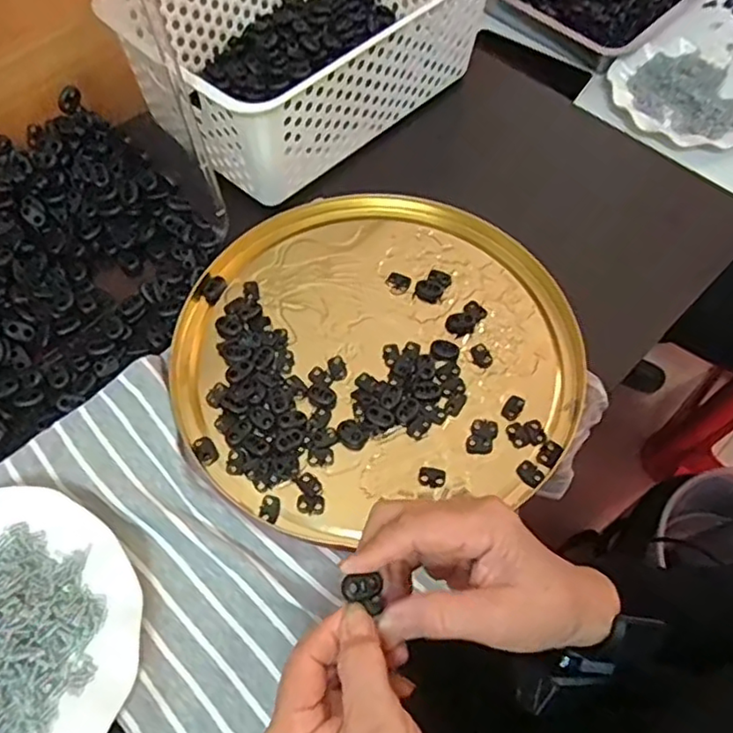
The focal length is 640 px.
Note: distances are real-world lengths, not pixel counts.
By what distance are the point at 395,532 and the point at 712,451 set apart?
1.05 metres

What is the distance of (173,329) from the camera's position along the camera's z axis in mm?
492

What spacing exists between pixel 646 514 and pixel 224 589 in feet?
2.19

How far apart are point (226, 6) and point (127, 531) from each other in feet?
1.64

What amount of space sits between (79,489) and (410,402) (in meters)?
0.23

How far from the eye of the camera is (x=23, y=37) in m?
0.51

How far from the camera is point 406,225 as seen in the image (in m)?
0.55

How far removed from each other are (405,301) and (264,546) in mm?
219

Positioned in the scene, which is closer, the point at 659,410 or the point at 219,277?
the point at 219,277

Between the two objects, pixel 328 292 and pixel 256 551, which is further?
pixel 328 292

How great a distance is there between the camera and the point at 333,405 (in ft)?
1.51

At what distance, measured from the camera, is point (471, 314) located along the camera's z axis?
500mm

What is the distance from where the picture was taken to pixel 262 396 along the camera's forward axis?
0.46m

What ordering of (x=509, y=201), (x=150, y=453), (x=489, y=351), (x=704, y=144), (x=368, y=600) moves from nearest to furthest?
(x=368, y=600) < (x=150, y=453) < (x=489, y=351) < (x=704, y=144) < (x=509, y=201)

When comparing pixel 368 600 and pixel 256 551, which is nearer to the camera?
pixel 368 600

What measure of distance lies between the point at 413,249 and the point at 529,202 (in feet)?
1.55

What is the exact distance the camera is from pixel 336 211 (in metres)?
0.56

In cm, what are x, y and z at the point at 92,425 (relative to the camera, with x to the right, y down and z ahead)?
(-19.5, 4.2, 44.9)

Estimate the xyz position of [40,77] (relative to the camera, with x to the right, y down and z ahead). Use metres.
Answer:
(-0.269, -0.237, 0.535)

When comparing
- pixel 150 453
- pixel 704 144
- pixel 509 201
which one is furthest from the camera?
pixel 509 201

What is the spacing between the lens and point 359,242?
54.0cm

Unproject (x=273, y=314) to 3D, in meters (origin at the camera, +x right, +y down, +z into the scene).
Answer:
(-0.073, -0.040, 0.501)

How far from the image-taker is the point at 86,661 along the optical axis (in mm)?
360
